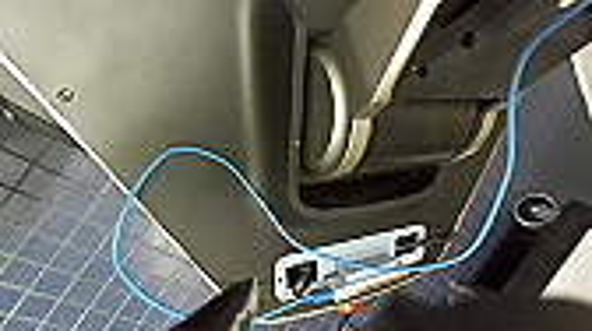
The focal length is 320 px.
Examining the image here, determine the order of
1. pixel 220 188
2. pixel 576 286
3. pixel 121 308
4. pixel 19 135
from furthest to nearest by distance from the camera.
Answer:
pixel 576 286, pixel 121 308, pixel 19 135, pixel 220 188

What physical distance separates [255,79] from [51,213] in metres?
0.465

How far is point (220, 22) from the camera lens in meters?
0.267

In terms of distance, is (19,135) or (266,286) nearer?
(266,286)

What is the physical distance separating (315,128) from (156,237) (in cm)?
47.2

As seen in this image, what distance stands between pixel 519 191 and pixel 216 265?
1276 mm

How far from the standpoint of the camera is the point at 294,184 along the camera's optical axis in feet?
0.981

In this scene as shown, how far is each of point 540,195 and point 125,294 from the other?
1.376 m

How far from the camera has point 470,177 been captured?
451 mm

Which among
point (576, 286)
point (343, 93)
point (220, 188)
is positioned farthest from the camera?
point (576, 286)

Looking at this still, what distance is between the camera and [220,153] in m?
0.289

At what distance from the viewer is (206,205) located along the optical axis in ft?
0.962

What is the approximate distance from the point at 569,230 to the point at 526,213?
16.6 centimetres

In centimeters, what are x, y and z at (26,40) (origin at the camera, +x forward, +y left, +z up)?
(21.7, 18.4, 9.3)

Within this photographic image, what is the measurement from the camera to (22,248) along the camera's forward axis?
520 mm

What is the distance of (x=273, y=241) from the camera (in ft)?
1.095

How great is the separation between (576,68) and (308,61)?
1324 millimetres

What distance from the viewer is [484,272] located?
1240 millimetres

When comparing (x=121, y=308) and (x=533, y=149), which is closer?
(x=121, y=308)

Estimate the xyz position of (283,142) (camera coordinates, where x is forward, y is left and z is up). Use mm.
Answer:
(291, 7, 29)

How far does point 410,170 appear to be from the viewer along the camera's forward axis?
416mm

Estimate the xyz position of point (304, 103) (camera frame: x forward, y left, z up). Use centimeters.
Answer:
(28.3, -1.2, 6.3)
